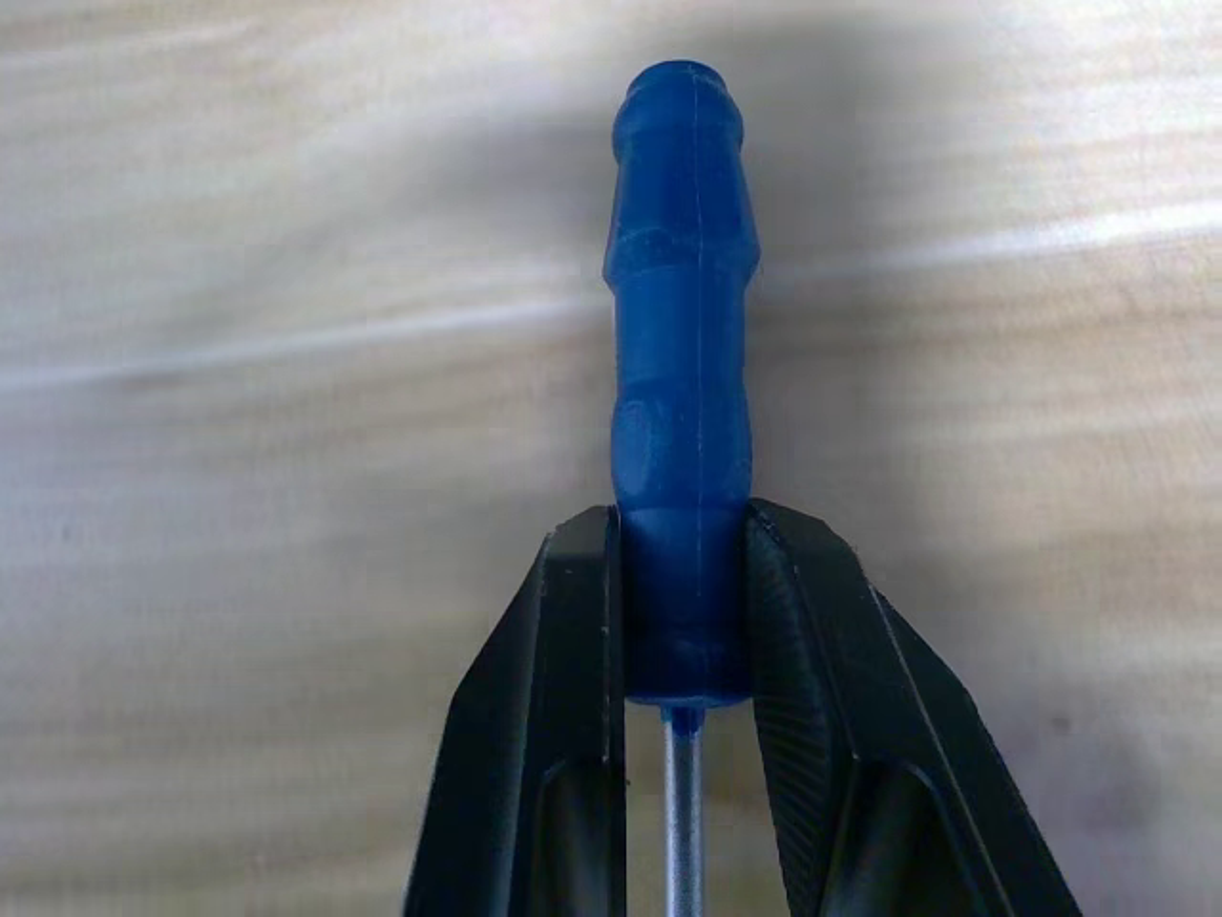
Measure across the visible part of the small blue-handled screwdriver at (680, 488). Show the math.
Actual span ≈ 1.7 cm
Edges: (614, 487), (752, 490)
Apparent span = √((752 - 614)² + (490 - 487)²) = 138 px
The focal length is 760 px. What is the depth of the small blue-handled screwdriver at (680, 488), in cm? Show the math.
Distance from the camera = focal length · actual span / apparent span = 760 · 1.7 / 138 = 9.4 cm
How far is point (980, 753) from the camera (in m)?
0.062
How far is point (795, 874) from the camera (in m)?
0.071
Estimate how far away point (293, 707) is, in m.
0.107
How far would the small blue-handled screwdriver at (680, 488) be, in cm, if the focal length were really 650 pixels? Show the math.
Distance from the camera = focal length · actual span / apparent span = 650 · 1.7 / 138 = 8.0 cm
